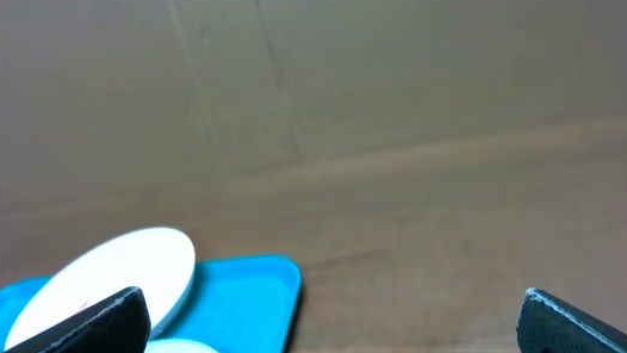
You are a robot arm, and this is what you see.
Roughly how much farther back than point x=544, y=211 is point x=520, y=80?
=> about 157 mm
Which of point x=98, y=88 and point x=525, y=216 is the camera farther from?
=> point x=98, y=88
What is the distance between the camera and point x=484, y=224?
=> about 397 mm
